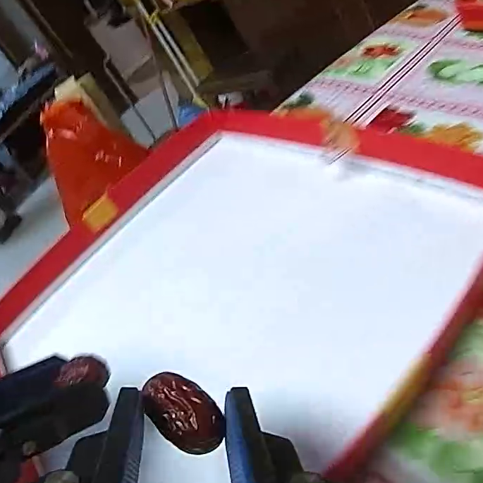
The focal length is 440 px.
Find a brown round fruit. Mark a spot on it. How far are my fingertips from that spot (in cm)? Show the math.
Where the fingertips would meet: at (183, 413), depth ≈ 12.9 cm
Brown round fruit: at (175, 402), depth ≈ 12.1 cm
Forward = object depth − fingertip depth = 12.1 − 12.9 = -0.8 cm
Right of the fingertips ≈ -0.2 cm
Down from the fingertips ≈ -0.6 cm
Straight-line distance = √(forward² + right² + down²) = √((-0.8)² + (-0.2)² + (-0.6)²) = 1.0 cm
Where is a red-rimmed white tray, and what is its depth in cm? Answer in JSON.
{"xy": [242, 259], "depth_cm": 24.4}
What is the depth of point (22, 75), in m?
3.86
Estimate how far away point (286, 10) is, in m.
1.26
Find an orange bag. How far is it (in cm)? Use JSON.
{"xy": [89, 157], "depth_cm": 93.2}
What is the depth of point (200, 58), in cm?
192.7
